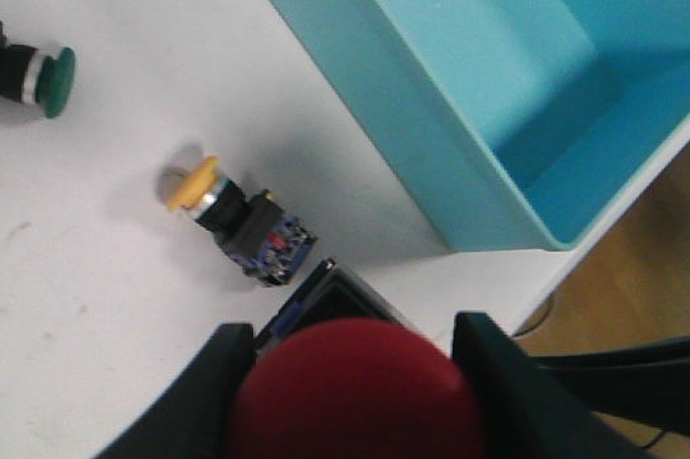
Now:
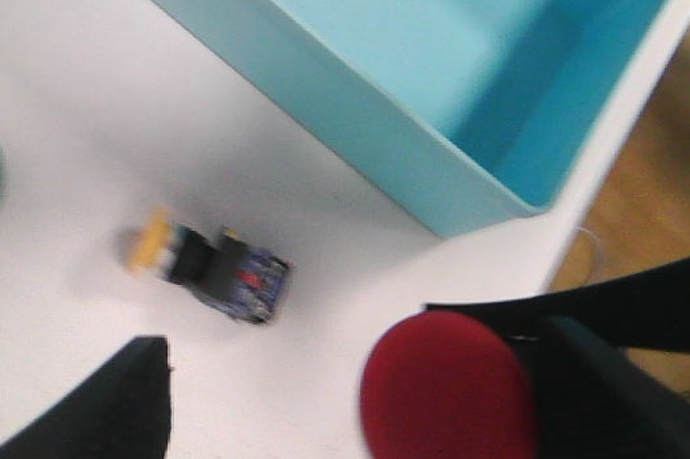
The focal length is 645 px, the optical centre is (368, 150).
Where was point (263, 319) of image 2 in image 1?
[280, 282]
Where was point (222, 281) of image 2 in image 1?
[253, 238]
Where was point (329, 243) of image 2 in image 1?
[350, 227]
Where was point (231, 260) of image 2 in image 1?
[266, 221]
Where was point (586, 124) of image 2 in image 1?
[619, 180]
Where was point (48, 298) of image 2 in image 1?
[85, 212]
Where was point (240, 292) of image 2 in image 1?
[268, 253]
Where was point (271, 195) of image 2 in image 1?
[308, 169]
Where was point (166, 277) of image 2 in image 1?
[201, 221]
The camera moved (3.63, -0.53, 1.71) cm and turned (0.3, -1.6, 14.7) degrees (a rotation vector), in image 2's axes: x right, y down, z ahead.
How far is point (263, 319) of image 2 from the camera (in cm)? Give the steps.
Same point in image 1: (280, 282)
Lens distortion: small
With the camera's turn undone = (280, 282) rotated by (-0.3, 1.6, -14.7) degrees = (335, 301)
Shift in x = 335 − 263 = 72 px
Pixels from centre = 335 − 368 = -33 px
Depth = (focal length × move right − pixels from centre × move ahead) ÷ shift = (645 × 3.63 − (-33) × 1.71) ÷ 72 = (2341.35 − (-56.43)) ÷ 72 = 2397.78 ÷ 72 = 33.3 cm
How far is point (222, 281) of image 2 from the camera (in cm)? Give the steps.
Same point in image 1: (253, 238)
Lens distortion: small
With the camera's turn undone = (253, 238) rotated by (-0.3, 1.6, -14.7) degrees = (298, 265)
Shift in x = 298 − 222 = 76 px
Pixels from centre = 298 − 368 = -70 px
Depth = (focal length × move right − pixels from centre × move ahead) ÷ shift = (645 × 3.63 − (-70) × 1.71) ÷ 76 = (2341.35 − (-119.7)) ÷ 76 = 2461.05 ÷ 76 = 32.4 cm
